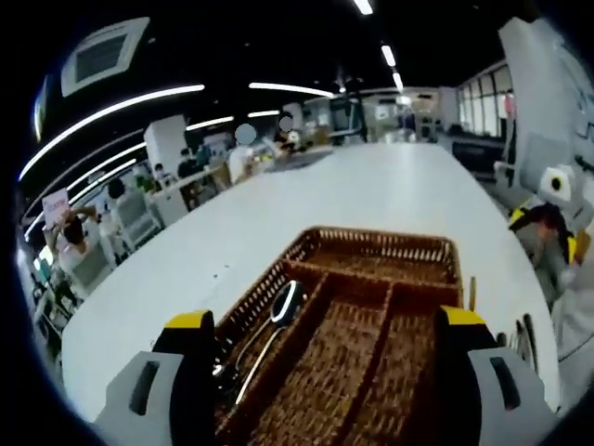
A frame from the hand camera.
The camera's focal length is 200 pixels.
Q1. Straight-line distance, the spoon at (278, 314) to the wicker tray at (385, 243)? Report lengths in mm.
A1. 192 mm

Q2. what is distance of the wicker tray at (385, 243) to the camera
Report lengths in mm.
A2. 300 mm

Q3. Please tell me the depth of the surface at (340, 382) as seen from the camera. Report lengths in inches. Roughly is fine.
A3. 6 in

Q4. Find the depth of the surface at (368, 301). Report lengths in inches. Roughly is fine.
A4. 9 in

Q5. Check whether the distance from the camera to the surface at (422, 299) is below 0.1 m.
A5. Nope

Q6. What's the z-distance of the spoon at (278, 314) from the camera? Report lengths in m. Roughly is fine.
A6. 0.22 m

